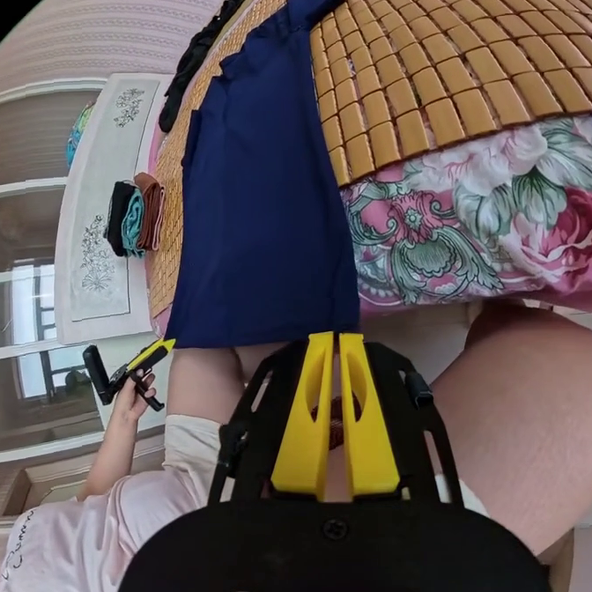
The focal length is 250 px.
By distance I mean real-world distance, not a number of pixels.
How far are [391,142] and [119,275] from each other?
1.558m

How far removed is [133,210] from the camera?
0.836 metres

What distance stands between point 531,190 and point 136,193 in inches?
43.61

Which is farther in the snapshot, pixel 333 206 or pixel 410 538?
pixel 333 206

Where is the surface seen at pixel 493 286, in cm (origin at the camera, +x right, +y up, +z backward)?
(14.5, 1.2, -14.7)

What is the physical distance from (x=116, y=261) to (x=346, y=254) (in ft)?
5.046

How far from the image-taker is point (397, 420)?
0.217 ft

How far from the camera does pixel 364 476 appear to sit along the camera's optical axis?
2.03 inches

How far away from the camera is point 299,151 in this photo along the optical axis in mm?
241

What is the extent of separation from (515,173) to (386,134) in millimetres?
109

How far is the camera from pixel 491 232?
13.0 cm

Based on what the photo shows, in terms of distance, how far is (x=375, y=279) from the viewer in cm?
21.0

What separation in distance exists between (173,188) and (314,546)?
3.182ft

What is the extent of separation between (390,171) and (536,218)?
117 mm

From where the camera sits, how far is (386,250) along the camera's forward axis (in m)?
0.195

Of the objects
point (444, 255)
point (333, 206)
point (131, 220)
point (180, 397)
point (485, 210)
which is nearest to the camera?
point (485, 210)

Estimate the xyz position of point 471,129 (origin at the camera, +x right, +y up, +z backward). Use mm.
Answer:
(115, 124, -126)

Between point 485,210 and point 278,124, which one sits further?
point 278,124

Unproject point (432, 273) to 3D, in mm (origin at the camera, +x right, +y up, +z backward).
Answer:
(106, 20, -176)

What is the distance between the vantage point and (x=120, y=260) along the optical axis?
4.210ft

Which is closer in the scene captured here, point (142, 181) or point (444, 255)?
point (444, 255)

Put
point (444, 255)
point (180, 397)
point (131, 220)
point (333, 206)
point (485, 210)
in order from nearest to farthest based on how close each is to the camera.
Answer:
1. point (485, 210)
2. point (444, 255)
3. point (333, 206)
4. point (180, 397)
5. point (131, 220)

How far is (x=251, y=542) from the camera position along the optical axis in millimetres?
35
